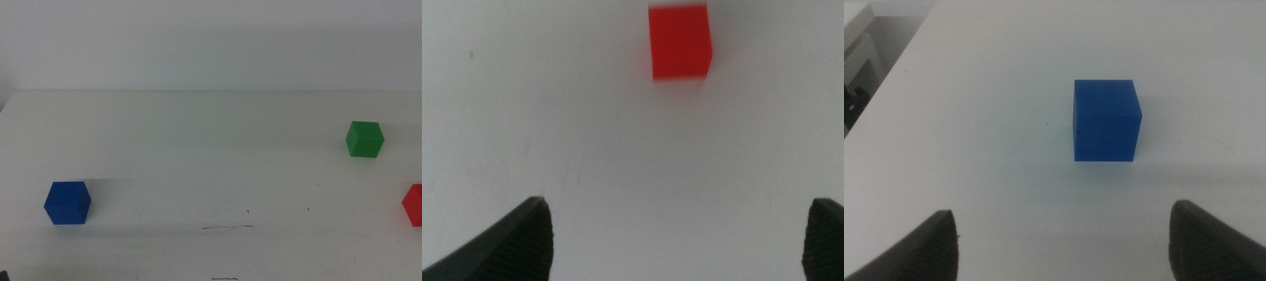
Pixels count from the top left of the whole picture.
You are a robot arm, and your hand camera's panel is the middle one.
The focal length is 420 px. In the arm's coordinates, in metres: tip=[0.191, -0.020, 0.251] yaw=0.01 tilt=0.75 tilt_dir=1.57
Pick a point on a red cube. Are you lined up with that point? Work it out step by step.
Red cube: at (680, 41)
Spot straight below the gripper: (664, 270)
Error right in the image ≈ 0.014 m
Error up in the image ≈ 0.171 m
Image right, in the arm's axes = (cos(yaw), sin(yaw)) = (cos(0.01), sin(0.01)) = (1.000, 0.010)
Image up, in the arm's axes = (-sin(yaw), cos(yaw)) = (-0.010, 1.000)
Move = error right × image right + error up × image up = 0.014 × (1.000, 0.010) + 0.171 × (-0.010, 1.000) = (0.012, 0.171) m
Goal = tip + move = (0.191, -0.020) + (0.012, 0.171) = (0.203, 0.151) m
Distance to move = √(0.012² + 0.171²) = 0.171 m
Lined up (within 0.02 m)? 0.171 ≥ 0.02, so no
